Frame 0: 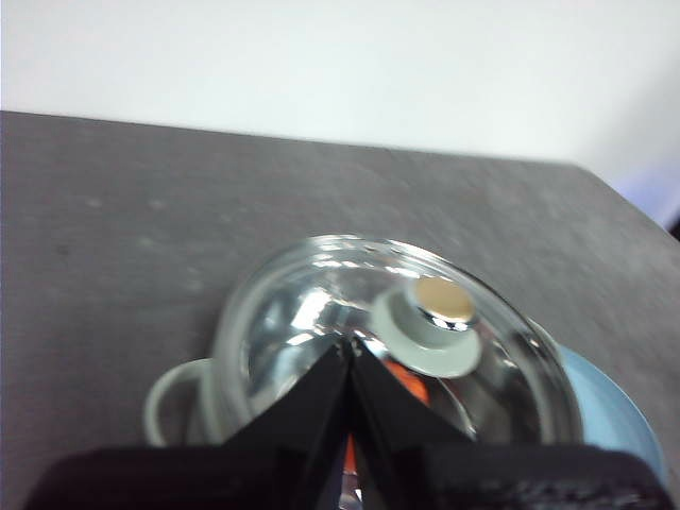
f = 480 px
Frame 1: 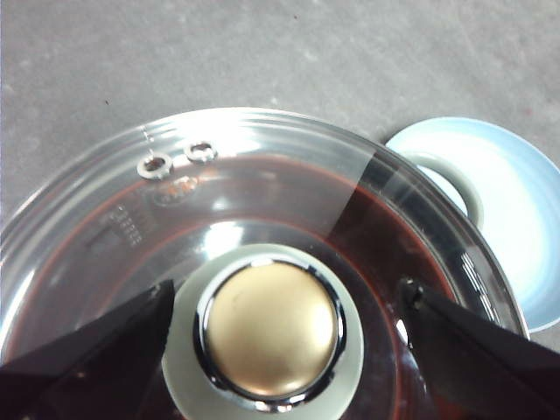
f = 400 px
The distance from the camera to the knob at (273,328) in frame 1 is 117 millimetres.
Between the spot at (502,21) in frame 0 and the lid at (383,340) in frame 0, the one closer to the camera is the lid at (383,340) in frame 0.
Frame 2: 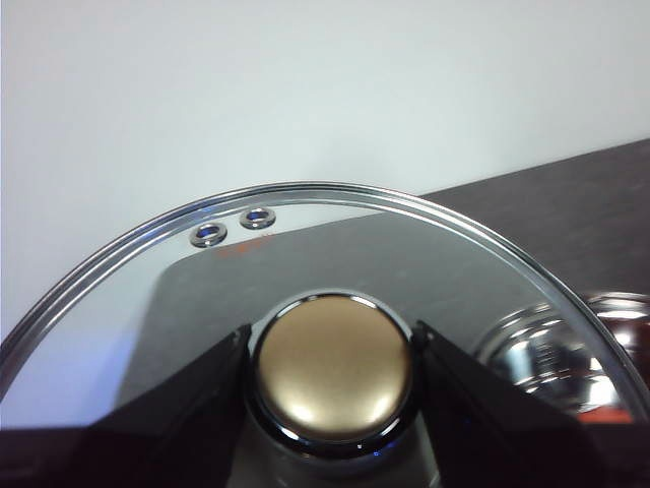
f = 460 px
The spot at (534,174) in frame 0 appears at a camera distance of 1013 millimetres.
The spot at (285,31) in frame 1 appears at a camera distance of 440 millimetres.
